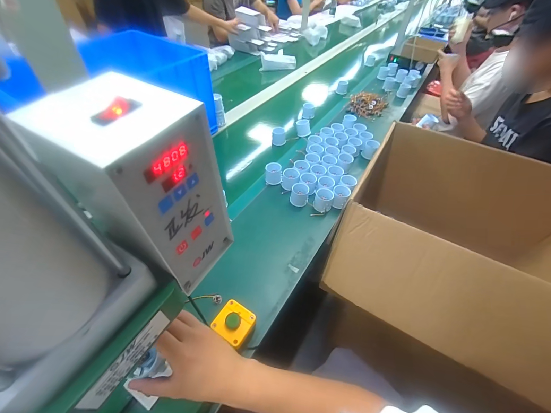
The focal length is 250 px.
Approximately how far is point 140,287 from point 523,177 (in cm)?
113.2

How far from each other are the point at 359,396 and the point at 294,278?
285 millimetres

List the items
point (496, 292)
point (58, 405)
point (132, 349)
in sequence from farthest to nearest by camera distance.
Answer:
point (496, 292) > point (132, 349) > point (58, 405)

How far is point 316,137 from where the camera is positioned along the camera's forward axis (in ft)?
3.166

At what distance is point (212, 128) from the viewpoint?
103.2 centimetres

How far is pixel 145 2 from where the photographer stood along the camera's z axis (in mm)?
1227

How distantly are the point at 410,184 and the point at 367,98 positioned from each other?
469mm

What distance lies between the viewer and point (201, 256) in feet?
0.894

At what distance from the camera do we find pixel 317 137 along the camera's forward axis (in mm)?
964

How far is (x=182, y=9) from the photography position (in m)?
1.434

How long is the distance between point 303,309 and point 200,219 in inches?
44.32

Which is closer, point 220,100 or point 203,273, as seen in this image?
point 203,273

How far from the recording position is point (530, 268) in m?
0.794

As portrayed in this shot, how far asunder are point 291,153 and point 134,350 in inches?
34.02

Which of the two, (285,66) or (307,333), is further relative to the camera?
(285,66)

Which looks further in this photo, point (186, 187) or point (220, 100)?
point (220, 100)

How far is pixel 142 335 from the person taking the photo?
210 millimetres

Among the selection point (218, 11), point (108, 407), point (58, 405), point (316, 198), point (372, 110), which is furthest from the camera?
point (218, 11)

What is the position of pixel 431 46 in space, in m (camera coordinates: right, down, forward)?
(1.006, -1.034, 1.622)

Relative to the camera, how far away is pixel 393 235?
20.67 inches

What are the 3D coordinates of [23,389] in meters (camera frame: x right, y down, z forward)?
(-0.151, 0.110, 0.151)

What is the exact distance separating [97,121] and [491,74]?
151.6 cm

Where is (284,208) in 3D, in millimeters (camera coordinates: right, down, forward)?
(28, 5, 775)
